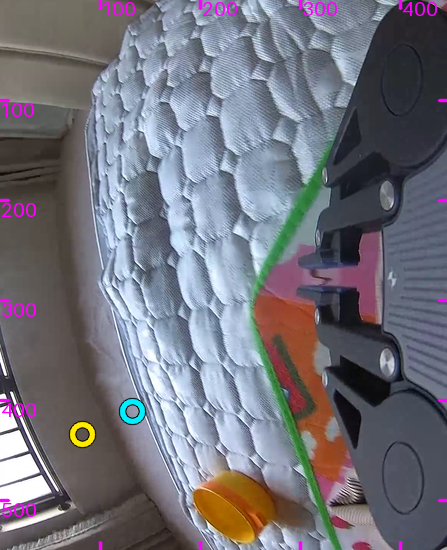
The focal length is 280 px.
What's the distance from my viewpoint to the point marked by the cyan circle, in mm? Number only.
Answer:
868
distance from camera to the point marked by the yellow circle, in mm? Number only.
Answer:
1080
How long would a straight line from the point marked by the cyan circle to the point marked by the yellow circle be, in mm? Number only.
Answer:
510
